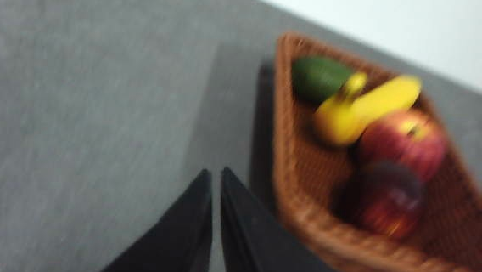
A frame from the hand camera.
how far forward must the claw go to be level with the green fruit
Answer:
30.1 cm more.
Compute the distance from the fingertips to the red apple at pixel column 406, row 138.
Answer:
About 27.6 cm straight-line.
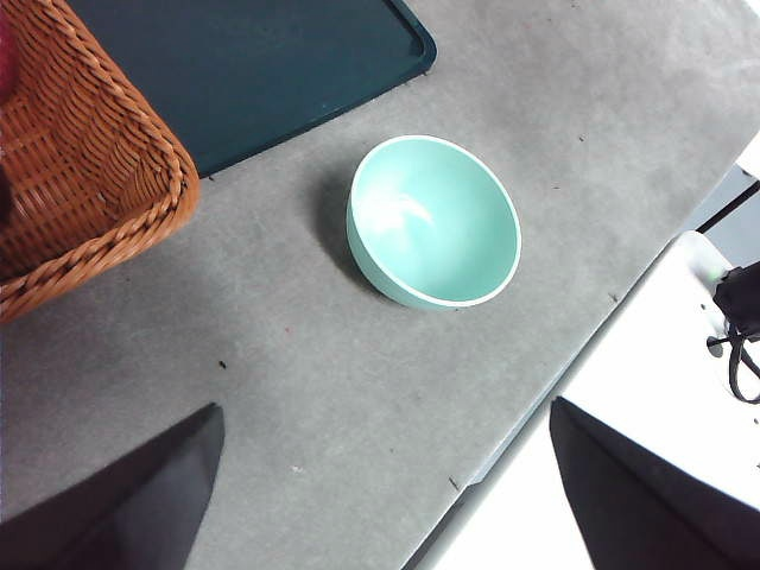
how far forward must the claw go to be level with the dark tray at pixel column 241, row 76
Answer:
30.3 cm more.
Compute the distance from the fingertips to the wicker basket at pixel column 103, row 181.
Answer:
About 25.4 cm straight-line.
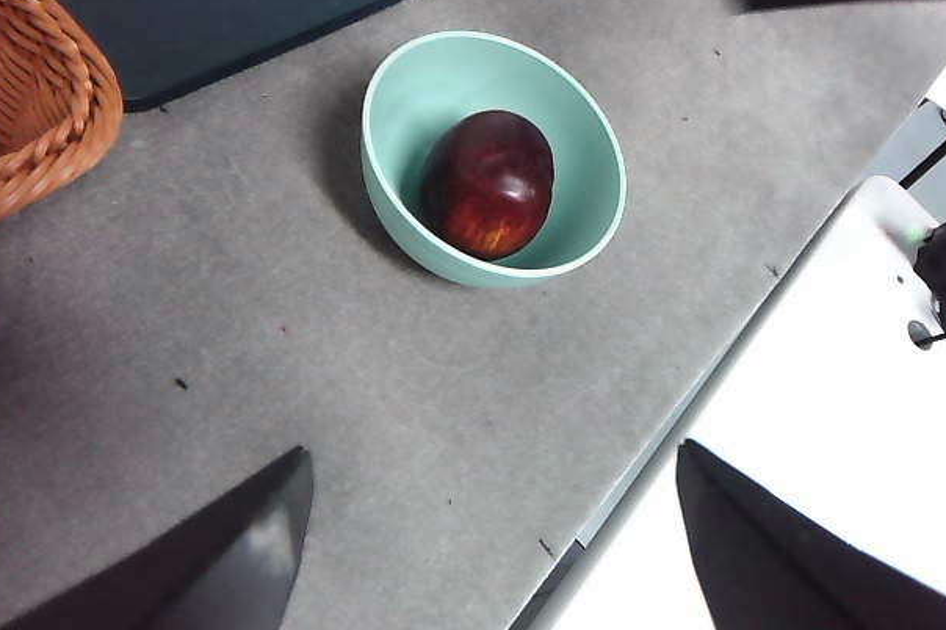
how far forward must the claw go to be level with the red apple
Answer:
18.8 cm more.
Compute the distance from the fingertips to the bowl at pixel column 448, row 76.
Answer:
About 24.7 cm straight-line.
